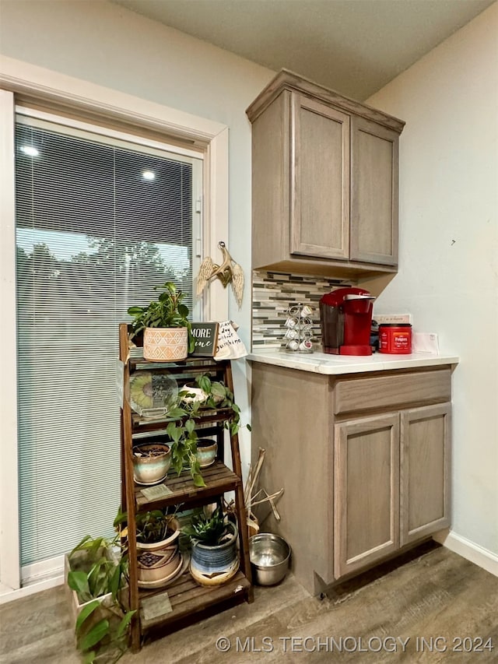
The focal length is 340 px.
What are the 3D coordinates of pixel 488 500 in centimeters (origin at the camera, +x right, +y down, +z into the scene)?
(108, 76, 153)

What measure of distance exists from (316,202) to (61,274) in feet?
3.94

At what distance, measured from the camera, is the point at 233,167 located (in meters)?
1.76

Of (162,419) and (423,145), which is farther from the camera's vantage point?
(423,145)

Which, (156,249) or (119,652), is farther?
(156,249)

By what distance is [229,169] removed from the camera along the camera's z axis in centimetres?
174

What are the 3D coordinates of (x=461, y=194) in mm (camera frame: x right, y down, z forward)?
(1018, -659, 1626)

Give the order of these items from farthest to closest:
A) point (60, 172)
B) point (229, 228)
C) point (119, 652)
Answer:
1. point (229, 228)
2. point (60, 172)
3. point (119, 652)

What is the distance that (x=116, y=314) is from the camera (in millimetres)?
1579

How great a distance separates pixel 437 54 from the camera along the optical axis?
1712mm

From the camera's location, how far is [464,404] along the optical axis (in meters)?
1.63

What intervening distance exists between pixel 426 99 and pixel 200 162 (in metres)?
1.23

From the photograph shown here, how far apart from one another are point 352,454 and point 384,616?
0.59 meters

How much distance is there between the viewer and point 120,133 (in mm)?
1561

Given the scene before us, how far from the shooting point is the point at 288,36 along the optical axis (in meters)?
1.64

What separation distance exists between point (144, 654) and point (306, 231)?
1727mm

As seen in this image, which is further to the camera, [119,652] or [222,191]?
[222,191]

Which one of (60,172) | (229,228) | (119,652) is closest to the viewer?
(119,652)

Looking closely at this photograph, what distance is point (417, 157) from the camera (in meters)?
1.83

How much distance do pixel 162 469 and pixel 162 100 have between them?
63.8 inches

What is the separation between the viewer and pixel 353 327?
67.9 inches

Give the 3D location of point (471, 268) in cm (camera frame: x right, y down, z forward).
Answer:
(104, -30, 159)

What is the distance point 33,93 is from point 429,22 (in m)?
1.78
